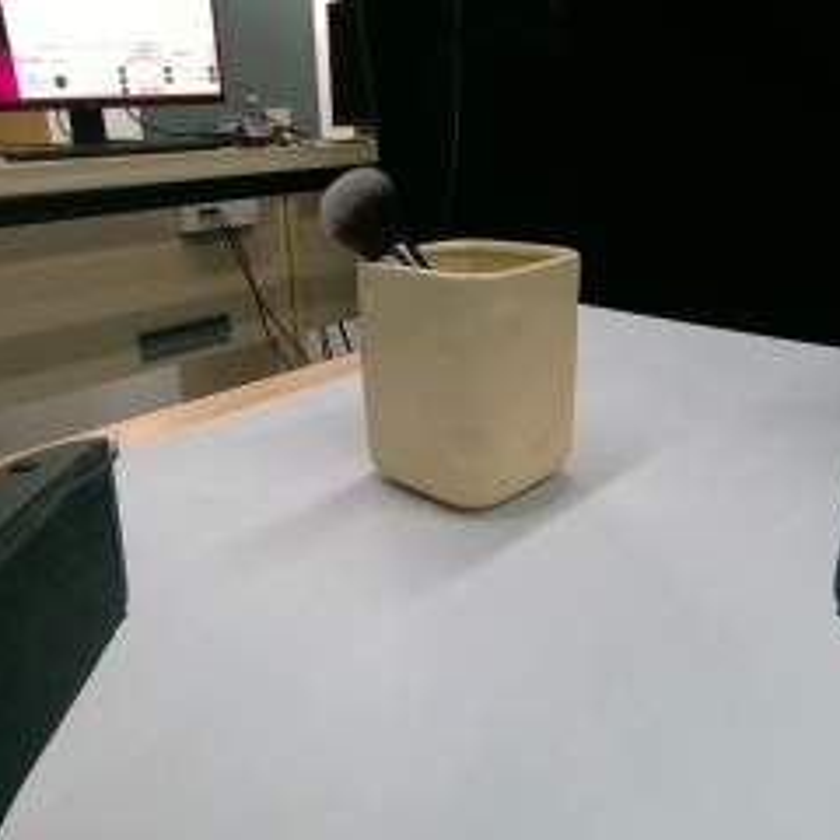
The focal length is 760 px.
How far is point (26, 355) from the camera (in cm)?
139.9
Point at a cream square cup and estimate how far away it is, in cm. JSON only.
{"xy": [470, 320], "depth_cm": 30.8}
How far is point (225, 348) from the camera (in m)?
1.668
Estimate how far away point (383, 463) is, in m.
0.369
